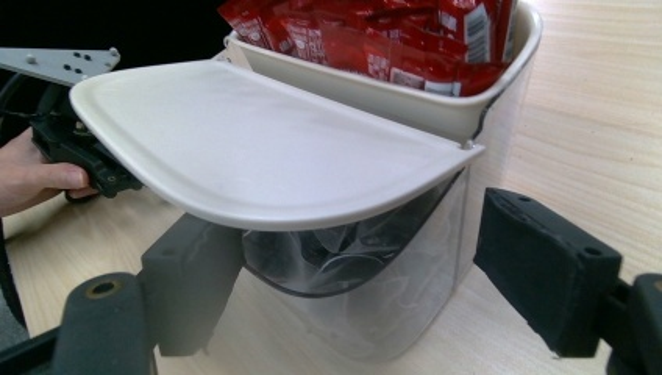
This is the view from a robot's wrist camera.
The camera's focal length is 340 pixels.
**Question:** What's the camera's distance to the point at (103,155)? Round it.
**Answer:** 12 in.

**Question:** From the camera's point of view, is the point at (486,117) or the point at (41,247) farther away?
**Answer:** The point at (41,247).

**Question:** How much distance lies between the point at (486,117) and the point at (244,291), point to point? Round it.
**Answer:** 8 in.

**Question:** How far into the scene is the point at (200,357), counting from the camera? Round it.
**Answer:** 9 in.

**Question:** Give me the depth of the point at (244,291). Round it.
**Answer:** 10 in.

